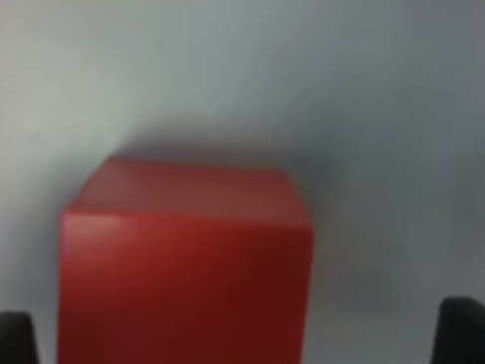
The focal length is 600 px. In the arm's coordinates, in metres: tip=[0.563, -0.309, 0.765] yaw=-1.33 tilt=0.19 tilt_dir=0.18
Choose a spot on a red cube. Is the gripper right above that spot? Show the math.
Red cube: pixel (188, 242)
Where the gripper would land: (228, 339)
Error right in the picture ≈ -0.007 m
Error up in the picture ≈ 0.025 m
Picture right, in the arm's axes = (cos(yaw), sin(yaw)) = (cos(-1.33), sin(-1.33)) = (0.238, -0.971)
Picture up, in the arm's axes = (-sin(yaw), cos(yaw)) = (0.971, 0.238)
Move = error right × picture right + error up × picture up = -0.007 × (0.238, -0.971) + 0.025 × (0.971, 0.238) = (0.023, 0.013) m
Target = tip + move = (0.563, -0.309) + (0.023, 0.013) = (0.586, -0.296) m
Length of the move = √(0.023² + 0.013²) = 0.026 m
Lined up (within 0.02 m)? 0.026 ≥ 0.02, so no
